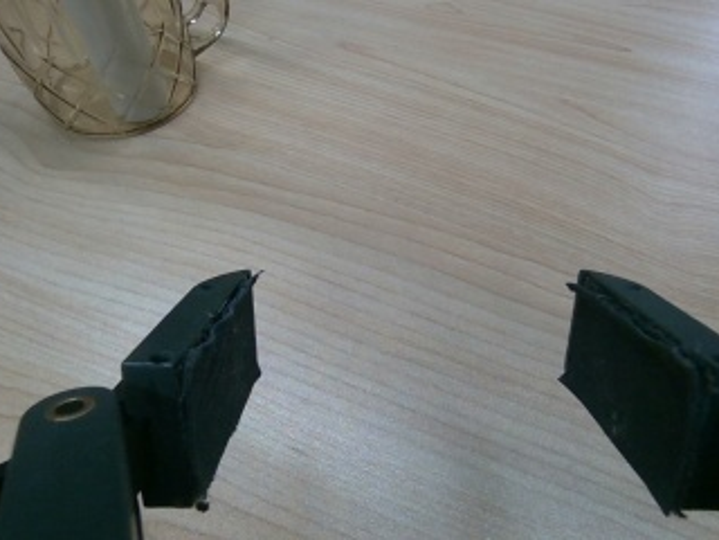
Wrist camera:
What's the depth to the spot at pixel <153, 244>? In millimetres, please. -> It's roughly 183 millimetres from the lens.
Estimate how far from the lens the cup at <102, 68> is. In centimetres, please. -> 19.1 centimetres or so.
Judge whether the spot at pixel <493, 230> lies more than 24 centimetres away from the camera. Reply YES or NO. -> NO
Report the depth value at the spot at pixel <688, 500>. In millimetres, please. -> It's 70 millimetres away.
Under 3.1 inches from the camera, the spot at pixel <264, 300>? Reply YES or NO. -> NO
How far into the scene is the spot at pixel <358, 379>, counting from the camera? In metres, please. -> 0.153 metres from the camera.
